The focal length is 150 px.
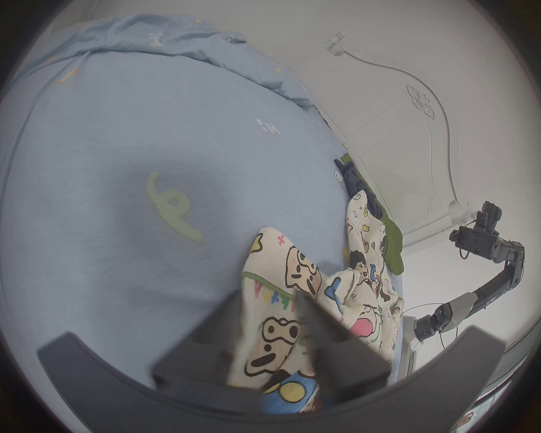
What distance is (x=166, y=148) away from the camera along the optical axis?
3.52 inches

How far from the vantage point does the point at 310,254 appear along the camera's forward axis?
5.61 inches

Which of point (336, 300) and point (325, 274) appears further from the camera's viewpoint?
point (325, 274)

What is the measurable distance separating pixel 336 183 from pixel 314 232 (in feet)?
0.67

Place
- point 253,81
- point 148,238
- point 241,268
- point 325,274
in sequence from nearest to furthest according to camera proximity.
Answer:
point 148,238
point 241,268
point 325,274
point 253,81

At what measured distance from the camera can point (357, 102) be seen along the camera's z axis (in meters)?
0.64

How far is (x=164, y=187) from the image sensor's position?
80mm

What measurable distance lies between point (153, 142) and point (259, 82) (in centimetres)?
40.5

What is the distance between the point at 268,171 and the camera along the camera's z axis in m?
0.16

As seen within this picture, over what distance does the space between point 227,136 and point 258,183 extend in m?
0.06

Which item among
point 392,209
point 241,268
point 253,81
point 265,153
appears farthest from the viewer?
point 392,209

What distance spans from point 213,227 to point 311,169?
210 millimetres

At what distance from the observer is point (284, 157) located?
198mm

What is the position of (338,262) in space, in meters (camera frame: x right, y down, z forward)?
(0.088, 0.061, 0.173)

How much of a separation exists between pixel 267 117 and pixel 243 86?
10.8cm

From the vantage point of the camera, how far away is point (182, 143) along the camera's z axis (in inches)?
3.95

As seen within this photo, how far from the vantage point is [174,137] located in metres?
0.10

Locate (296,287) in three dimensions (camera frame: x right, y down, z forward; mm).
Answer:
(20, 54, 103)

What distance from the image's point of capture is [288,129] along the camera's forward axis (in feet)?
0.88

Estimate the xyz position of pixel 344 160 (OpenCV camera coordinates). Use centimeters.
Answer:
(29.6, -22.1, 52.0)

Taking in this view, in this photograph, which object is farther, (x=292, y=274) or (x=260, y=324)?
(x=292, y=274)

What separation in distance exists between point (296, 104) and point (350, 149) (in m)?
0.47
